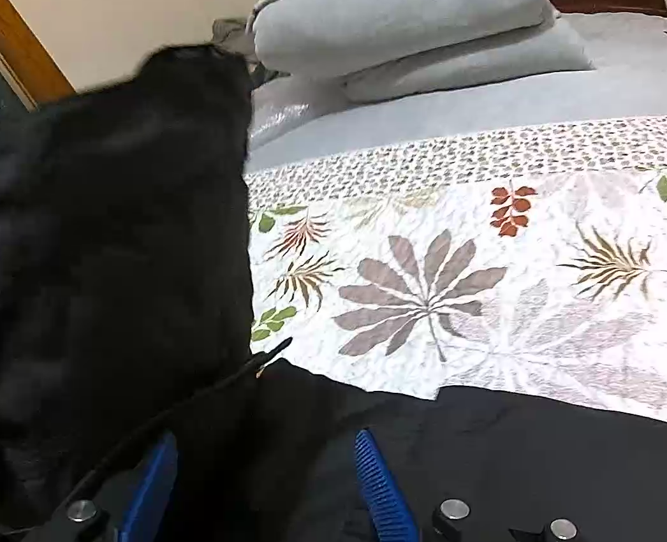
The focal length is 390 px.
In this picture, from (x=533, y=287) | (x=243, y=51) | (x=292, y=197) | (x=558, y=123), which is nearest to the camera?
(x=533, y=287)

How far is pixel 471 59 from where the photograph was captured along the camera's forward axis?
722 millimetres

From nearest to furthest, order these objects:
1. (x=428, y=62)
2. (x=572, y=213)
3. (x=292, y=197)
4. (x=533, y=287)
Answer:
(x=533, y=287) < (x=572, y=213) < (x=292, y=197) < (x=428, y=62)

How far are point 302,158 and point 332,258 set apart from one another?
401mm

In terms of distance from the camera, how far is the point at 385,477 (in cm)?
8.9

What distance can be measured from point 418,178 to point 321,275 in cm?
22.7

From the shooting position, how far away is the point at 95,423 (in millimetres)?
84

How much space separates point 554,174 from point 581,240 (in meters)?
0.14

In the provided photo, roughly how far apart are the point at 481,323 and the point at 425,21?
0.69 metres

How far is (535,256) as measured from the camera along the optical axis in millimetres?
326

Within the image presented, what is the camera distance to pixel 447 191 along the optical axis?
19.07 inches

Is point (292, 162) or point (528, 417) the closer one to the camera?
point (528, 417)

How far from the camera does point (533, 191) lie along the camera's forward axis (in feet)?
1.32

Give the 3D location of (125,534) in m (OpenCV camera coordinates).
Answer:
(-0.040, 0.052, 0.057)

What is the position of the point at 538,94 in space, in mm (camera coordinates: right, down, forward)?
(398, -344, 616)

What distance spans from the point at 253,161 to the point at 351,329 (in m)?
0.69

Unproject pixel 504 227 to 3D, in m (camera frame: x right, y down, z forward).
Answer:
(0.178, -0.050, 0.380)

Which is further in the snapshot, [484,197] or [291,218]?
[291,218]

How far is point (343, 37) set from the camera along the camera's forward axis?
0.77 m

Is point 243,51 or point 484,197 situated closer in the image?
point 484,197

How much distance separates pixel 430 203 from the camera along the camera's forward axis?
478 mm

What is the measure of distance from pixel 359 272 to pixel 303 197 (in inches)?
10.10

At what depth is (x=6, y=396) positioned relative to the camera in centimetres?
6.9
